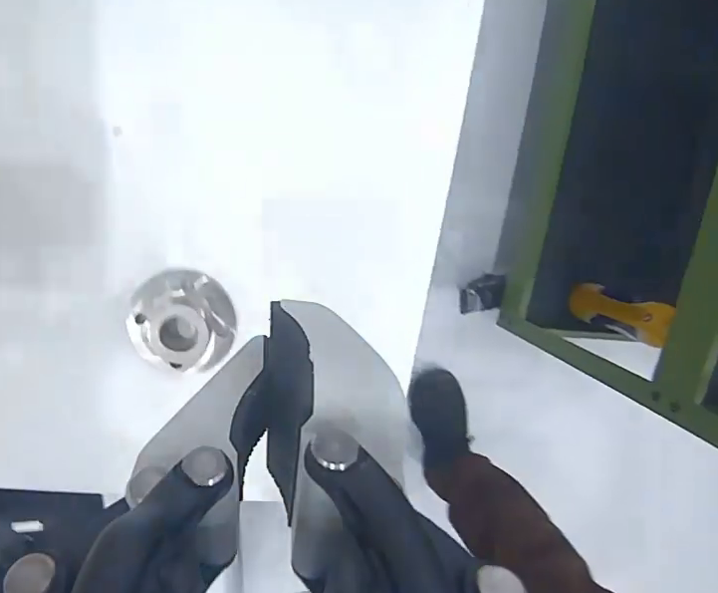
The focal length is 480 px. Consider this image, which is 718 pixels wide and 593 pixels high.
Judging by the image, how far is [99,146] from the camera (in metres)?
0.215

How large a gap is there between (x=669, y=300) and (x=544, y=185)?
1.038 feet

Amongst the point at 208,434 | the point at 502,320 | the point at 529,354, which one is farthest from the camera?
the point at 529,354

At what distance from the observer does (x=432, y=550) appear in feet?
0.240

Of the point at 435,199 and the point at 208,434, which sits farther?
the point at 435,199

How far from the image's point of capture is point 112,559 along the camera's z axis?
0.060 metres

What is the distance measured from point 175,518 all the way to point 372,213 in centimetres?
20.2

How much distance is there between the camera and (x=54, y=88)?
0.205m

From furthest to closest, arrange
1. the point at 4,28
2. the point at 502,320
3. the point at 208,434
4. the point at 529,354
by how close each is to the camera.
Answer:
the point at 529,354 > the point at 502,320 > the point at 4,28 > the point at 208,434

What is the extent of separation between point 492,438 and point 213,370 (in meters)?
0.925

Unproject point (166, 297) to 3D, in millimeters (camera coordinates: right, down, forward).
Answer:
(-98, 1, 229)

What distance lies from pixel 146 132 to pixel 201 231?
0.053 metres

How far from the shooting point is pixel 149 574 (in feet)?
0.201

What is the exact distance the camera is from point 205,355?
23.0 centimetres

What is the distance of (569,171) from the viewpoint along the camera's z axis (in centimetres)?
81.8

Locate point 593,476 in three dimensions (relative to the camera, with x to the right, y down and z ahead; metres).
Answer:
(0.530, 0.416, 1.136)

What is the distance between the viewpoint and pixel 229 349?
0.793 ft

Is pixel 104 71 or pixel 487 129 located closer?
pixel 104 71

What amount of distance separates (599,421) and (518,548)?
52.5 cm

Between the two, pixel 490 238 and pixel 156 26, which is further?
pixel 490 238

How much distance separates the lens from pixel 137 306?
23.1cm

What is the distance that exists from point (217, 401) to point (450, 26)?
0.721 ft

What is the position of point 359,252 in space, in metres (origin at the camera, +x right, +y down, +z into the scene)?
(-0.003, -0.022, 0.255)
